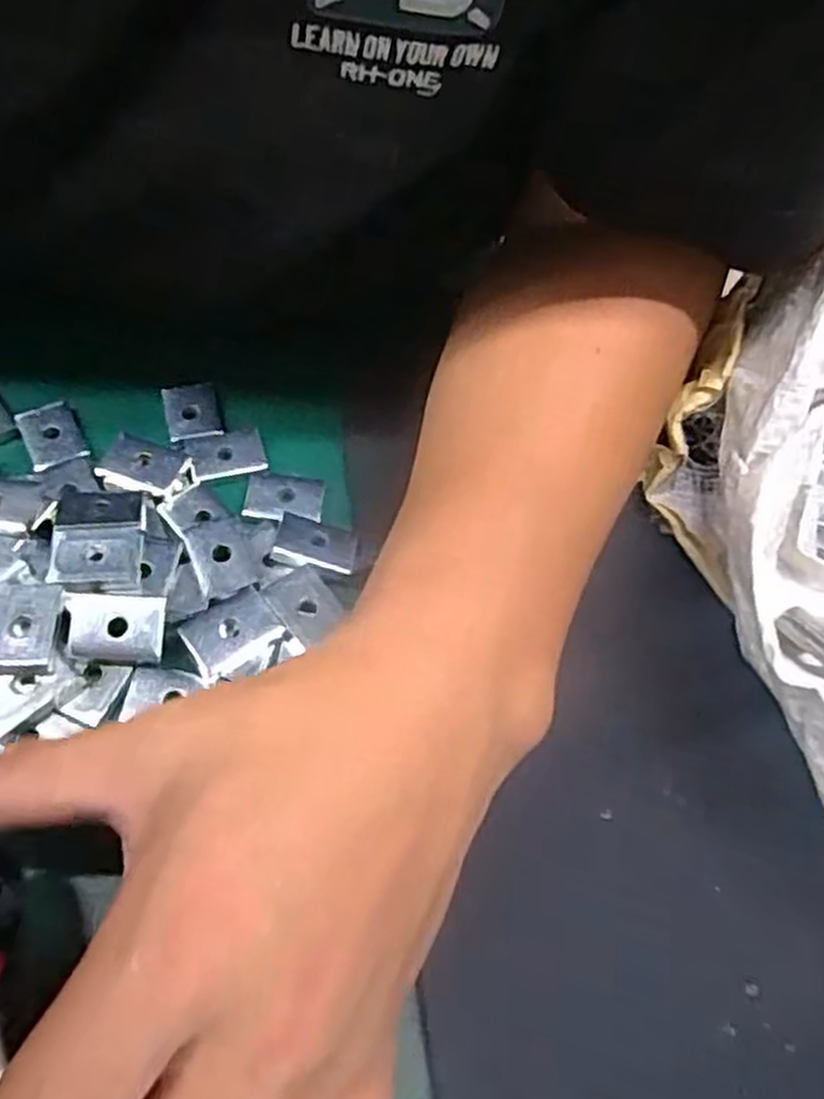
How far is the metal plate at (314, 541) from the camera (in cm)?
27.3
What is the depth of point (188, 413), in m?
0.31
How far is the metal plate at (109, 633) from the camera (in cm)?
24.6
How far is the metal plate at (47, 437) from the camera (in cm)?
29.7
